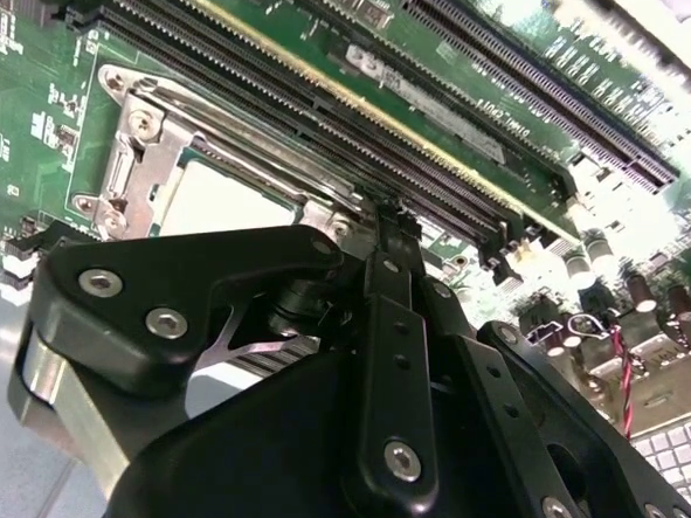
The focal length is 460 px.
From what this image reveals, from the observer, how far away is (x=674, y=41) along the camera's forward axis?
50 millimetres

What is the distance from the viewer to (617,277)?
0.535 ft

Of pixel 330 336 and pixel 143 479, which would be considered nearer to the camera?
pixel 143 479

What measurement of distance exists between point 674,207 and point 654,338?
0.048 meters

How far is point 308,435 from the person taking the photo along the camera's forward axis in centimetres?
6.9

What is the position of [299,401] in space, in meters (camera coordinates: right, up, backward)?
(-0.007, -0.023, -0.074)

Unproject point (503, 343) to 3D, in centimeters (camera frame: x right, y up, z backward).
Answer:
(3.9, -2.1, -11.4)

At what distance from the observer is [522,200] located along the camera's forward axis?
0.360 feet

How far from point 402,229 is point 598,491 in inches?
3.46

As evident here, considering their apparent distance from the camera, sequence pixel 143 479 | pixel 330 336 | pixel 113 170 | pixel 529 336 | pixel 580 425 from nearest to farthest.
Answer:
pixel 143 479 < pixel 580 425 < pixel 330 336 < pixel 113 170 < pixel 529 336

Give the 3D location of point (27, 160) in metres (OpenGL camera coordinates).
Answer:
(-0.112, 0.034, -0.163)

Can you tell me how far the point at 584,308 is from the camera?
0.164 m

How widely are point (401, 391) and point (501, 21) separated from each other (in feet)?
0.307

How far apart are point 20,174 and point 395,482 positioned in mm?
174

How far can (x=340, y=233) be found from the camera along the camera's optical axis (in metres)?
0.156

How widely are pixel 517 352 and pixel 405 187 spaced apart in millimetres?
62

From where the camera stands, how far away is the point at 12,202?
177 mm

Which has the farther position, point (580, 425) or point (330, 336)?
point (330, 336)

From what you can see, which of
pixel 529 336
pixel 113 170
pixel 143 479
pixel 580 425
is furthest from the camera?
pixel 529 336

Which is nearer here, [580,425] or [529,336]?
[580,425]

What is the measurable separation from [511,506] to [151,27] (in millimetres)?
134

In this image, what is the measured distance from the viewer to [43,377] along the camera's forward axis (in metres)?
0.074

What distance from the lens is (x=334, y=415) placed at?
0.244ft
